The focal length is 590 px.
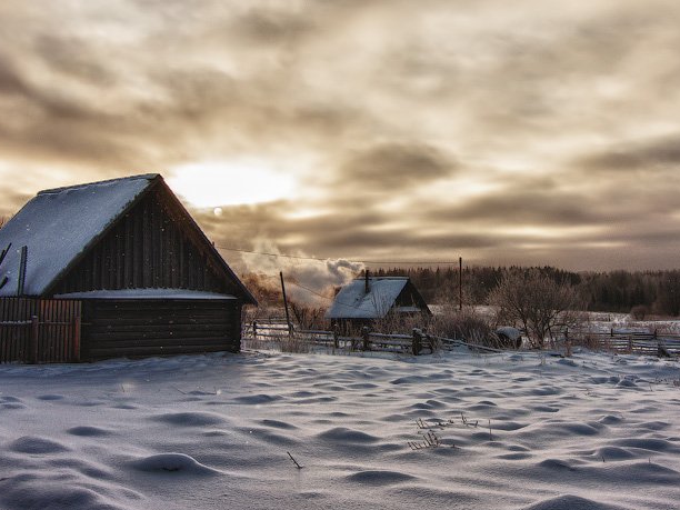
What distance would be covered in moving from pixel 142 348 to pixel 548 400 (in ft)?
41.8

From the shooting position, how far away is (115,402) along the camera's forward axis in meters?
9.02

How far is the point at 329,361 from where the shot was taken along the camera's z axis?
16771 mm

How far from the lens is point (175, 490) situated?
4.64m

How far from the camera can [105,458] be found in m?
5.44

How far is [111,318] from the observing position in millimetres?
17799

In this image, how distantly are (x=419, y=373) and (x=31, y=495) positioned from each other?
993cm

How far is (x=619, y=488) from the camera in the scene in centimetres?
469

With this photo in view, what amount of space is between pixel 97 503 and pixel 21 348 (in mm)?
14060

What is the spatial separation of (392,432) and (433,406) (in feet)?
7.23

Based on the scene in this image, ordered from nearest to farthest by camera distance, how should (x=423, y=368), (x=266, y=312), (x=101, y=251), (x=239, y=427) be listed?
(x=239, y=427) → (x=423, y=368) → (x=101, y=251) → (x=266, y=312)

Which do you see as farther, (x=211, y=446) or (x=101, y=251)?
(x=101, y=251)

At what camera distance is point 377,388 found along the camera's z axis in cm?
1095

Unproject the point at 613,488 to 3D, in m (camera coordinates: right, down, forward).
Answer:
(2.25, 1.91, 4.69)

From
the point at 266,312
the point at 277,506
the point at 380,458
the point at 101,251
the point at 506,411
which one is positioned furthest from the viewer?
the point at 266,312

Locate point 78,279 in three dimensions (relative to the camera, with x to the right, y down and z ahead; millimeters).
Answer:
(-7326, 674, 17551)

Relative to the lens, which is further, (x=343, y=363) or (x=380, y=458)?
(x=343, y=363)

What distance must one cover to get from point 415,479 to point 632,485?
1.83m

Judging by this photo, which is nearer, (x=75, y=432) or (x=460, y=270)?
(x=75, y=432)

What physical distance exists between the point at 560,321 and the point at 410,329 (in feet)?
26.4

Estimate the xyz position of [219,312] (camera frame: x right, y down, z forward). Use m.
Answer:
(-3.99, 1.94, 20.43)

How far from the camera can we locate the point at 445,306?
32.1m

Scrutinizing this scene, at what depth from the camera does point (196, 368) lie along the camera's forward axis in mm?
15432
